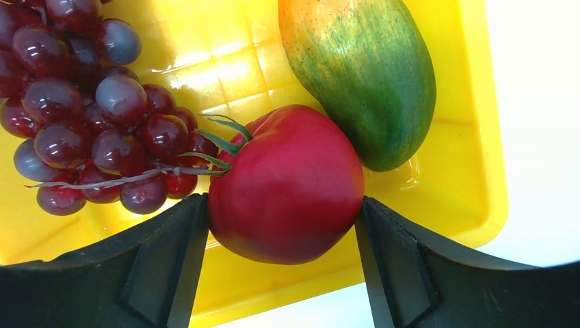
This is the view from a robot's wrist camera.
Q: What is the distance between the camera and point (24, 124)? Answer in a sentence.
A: Point (24, 124) sits 12.6 cm from the camera.
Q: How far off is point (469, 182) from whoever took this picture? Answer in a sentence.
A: In this image, the depth of point (469, 182) is roughly 15.4 cm.
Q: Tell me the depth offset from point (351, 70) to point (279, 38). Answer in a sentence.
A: From the viewpoint, point (279, 38) is farther than point (351, 70) by approximately 4.2 cm.
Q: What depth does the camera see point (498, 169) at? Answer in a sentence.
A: Point (498, 169) appears at a camera distance of 14.0 cm.
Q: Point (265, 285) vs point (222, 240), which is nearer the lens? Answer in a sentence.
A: Between point (265, 285) and point (222, 240), the one closer to the camera is point (222, 240).
